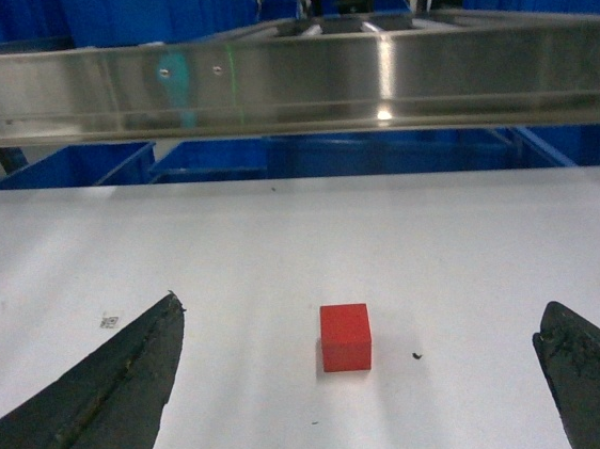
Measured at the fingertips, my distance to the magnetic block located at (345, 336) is twenty-one centimetres.
